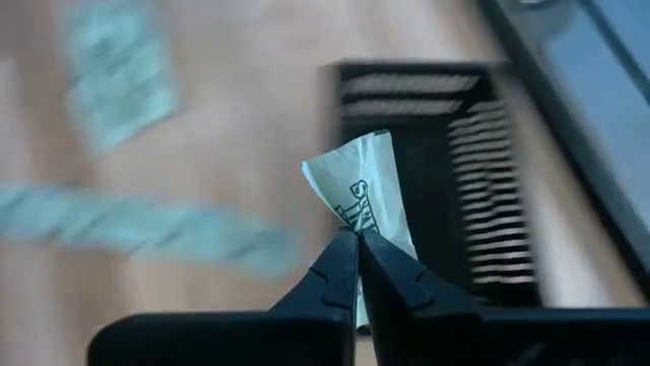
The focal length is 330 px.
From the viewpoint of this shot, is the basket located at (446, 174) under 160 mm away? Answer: no
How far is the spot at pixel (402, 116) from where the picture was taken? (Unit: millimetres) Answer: 245 mm
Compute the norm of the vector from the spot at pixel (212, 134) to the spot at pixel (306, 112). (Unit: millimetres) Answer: 70 mm
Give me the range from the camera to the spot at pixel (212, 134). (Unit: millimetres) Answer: 238 mm
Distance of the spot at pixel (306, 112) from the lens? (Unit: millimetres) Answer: 249 mm
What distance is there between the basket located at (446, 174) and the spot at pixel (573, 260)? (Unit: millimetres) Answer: 108 mm
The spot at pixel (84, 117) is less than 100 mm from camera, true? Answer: no
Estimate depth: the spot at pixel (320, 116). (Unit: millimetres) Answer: 249 mm
